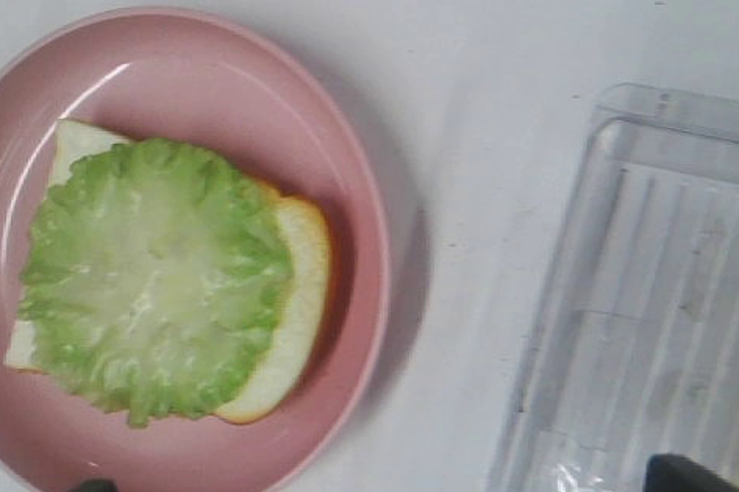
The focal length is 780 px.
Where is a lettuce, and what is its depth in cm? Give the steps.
Pixel: (150, 280)
Edge pixels: (86, 398), (219, 156)
Size in pixels = √((219 - 86)² + (398 - 156)²) = 276 px
Actual size ≈ 11.6 cm
Distance from the camera = focal length × actual size / size in pixels = 780 × 11.6 / 276 = 32.8 cm
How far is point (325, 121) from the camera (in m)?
0.31
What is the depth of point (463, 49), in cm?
31.3
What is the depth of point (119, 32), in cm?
31.9
